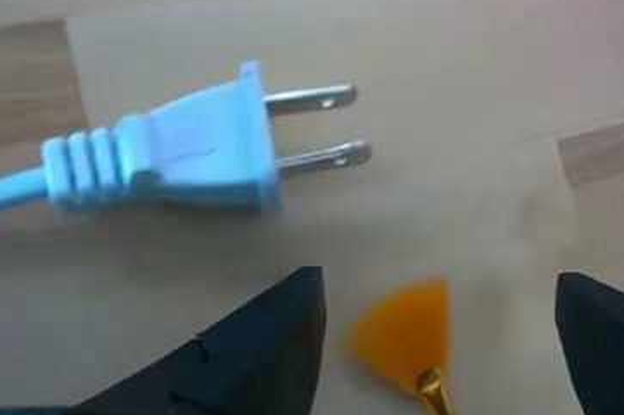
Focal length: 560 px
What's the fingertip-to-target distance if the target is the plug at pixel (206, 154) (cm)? 5.2 centimeters.
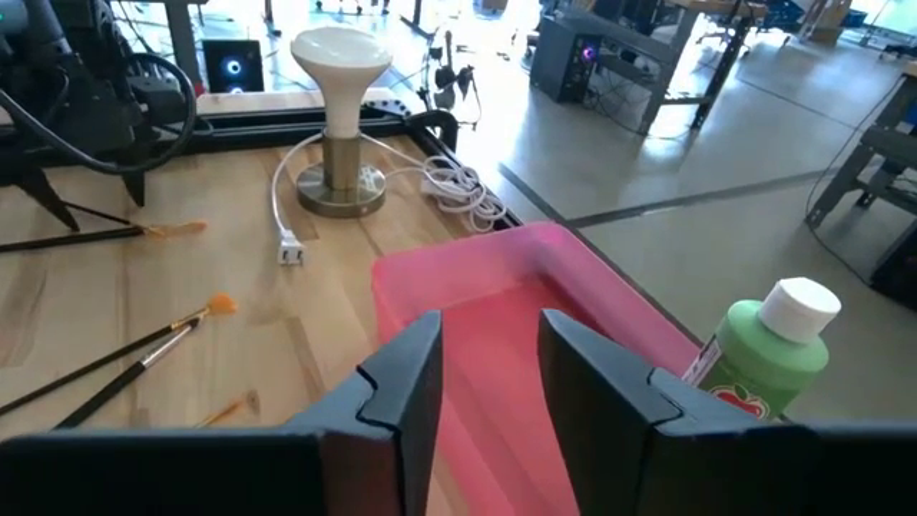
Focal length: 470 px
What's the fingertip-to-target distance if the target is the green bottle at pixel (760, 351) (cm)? 19.1 centimeters.
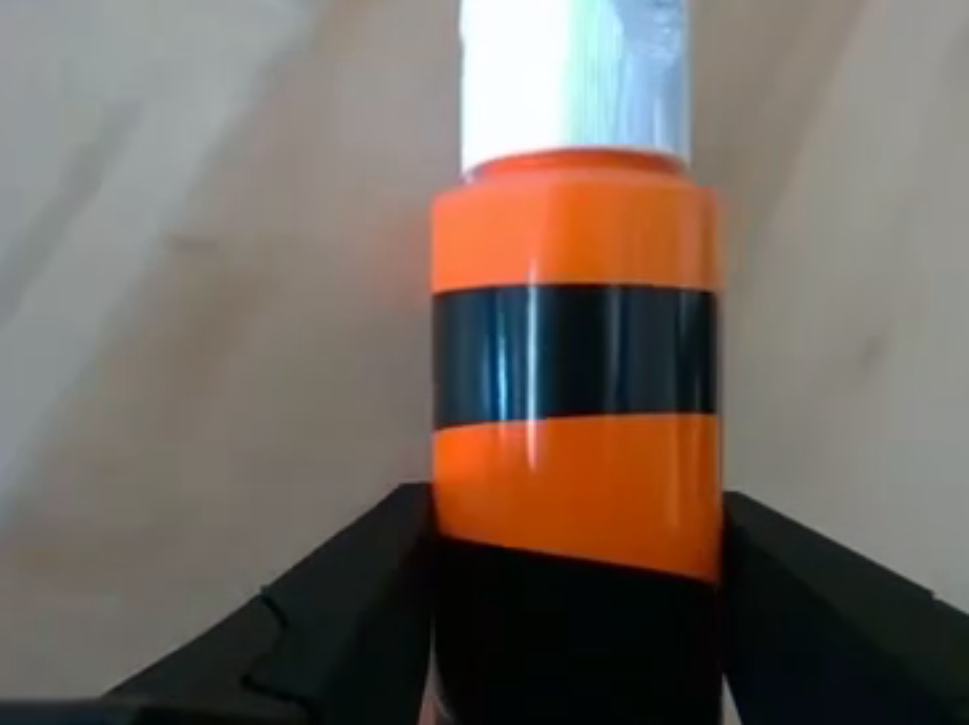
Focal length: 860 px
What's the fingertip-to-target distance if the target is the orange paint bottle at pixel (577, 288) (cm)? 3.7 centimeters.
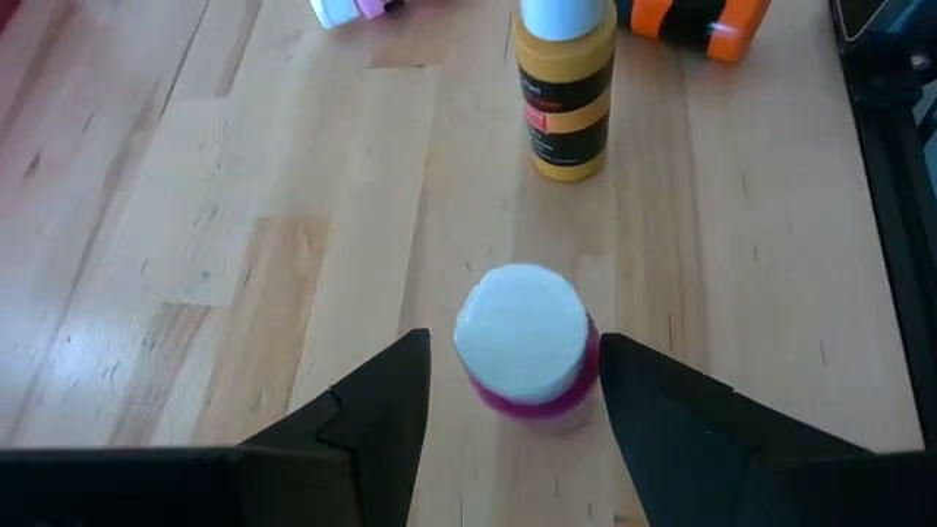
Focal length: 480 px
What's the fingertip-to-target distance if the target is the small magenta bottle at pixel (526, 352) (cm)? 1.6 centimeters.
